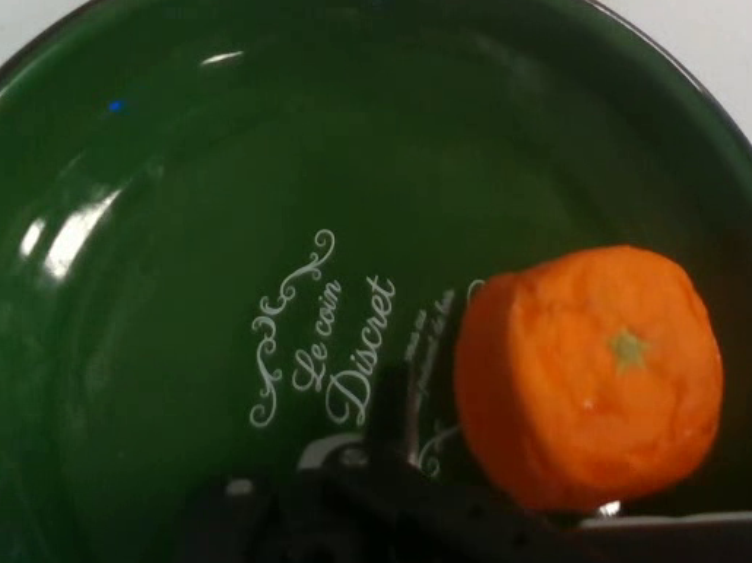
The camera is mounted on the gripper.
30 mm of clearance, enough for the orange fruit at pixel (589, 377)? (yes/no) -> No.
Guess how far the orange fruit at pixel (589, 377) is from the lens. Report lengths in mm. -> 189 mm.
